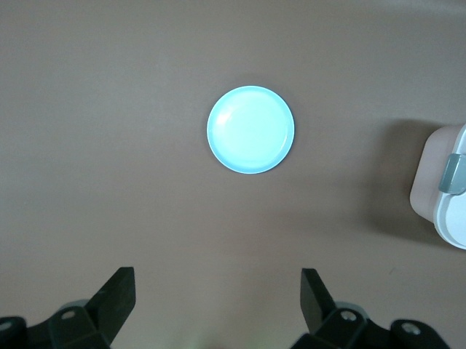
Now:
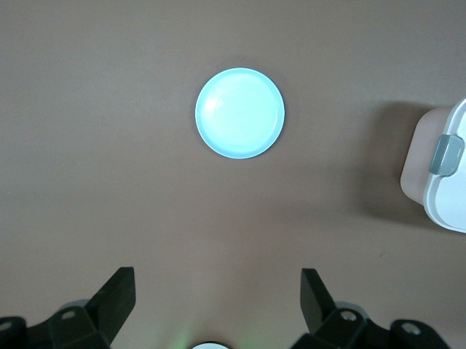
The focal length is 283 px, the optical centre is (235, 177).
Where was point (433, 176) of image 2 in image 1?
[443, 194]
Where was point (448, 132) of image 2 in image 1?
[457, 151]
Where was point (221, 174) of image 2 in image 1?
[231, 188]
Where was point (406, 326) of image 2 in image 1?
on the gripper
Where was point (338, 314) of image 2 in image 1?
on the gripper
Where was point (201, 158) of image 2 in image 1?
[212, 172]
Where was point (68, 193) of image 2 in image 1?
[81, 204]
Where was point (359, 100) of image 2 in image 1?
[368, 118]
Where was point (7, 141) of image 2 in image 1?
[26, 153]
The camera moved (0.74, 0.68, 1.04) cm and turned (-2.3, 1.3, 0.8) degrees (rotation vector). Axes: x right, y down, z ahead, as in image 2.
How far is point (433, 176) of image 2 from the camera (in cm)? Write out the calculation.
In image 1: (443, 194)
Lens distortion: small
Corrected for the turn = (443, 194) rotated by (2.3, -1.3, -0.8) degrees = (433, 180)
Parallax in y = 180 − 176 = 4 px, too small to triangulate
Depth by eye ≈ 45.9 cm
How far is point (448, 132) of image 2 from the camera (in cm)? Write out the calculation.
In image 1: (457, 151)
Lens distortion: small
Corrected for the turn = (457, 151) rotated by (2.3, -1.3, -0.8) degrees = (447, 137)
Parallax in y = 137 − 132 = 5 px, too small to triangulate
Depth by eye ≈ 44.7 cm
